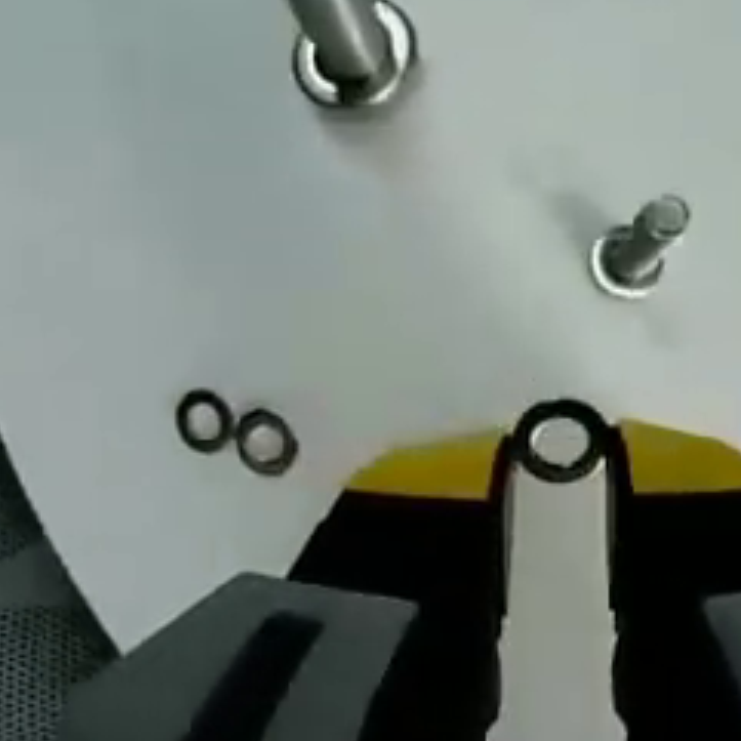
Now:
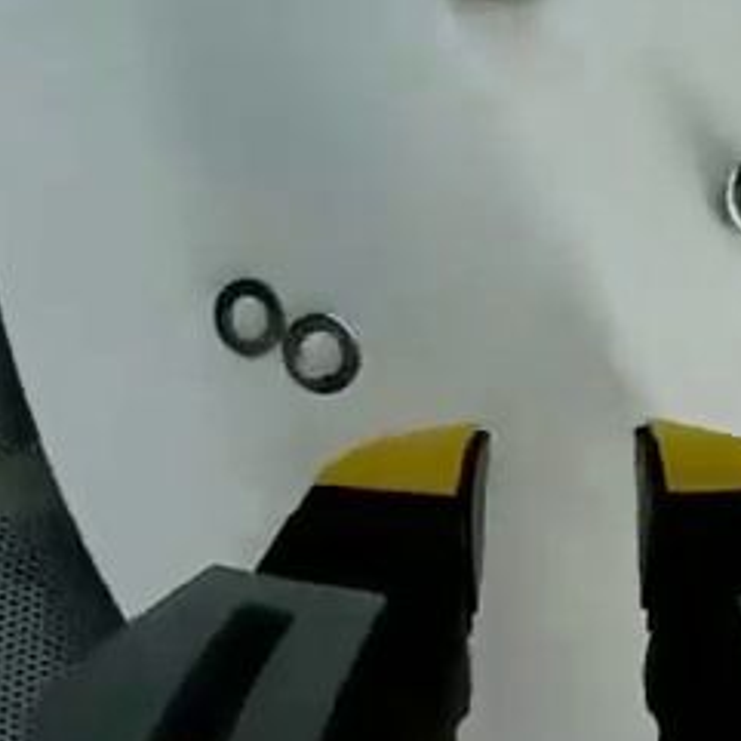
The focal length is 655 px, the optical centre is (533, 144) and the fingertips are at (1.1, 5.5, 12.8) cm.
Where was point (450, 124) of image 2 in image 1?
[340, 233]
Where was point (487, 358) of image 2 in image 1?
[403, 427]
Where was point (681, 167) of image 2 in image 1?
[551, 242]
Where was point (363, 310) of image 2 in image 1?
[295, 399]
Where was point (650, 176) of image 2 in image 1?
[525, 254]
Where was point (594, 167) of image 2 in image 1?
[471, 253]
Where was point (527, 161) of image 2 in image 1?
[410, 256]
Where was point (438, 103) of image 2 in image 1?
[327, 216]
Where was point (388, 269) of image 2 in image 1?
[310, 363]
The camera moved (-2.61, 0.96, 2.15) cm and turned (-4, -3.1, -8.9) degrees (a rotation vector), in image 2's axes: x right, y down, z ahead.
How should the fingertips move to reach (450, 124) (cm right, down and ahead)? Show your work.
Same point in image 1: (340, 233)
Lens distortion: too large to triangulate
Depth ~ 15.9 cm
Right of the camera = (x - centre x) * depth / focal length = (450 - 533) * 15.9 / 655 = -2.0 cm
Down from the camera = (y - centre y) * depth / focal length = (124 - 144) * 15.9 / 655 = -0.5 cm
From the fingertips = (right, down, depth) - fingertips = (-2.0, -0.5, 15.9) - (1.1, 5.5, 12.8) = (-3.1, -6.0, 3.1) cm
Would closing now pinch that exact spot? no
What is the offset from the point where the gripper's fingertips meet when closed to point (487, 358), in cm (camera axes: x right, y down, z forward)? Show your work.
Same point in image 1: (403, 427)
Lens distortion: too large to triangulate
Depth ~ 14.4 cm
Right of the camera ~ -1.1 cm
Down from the camera ~ 4.9 cm
From the fingertips = (right, down, depth) - fingertips = (-1.1, 4.9, 14.4) - (1.1, 5.5, 12.8) = (-2.2, -0.6, 1.6) cm
Would closing now pinch that exact spot? no
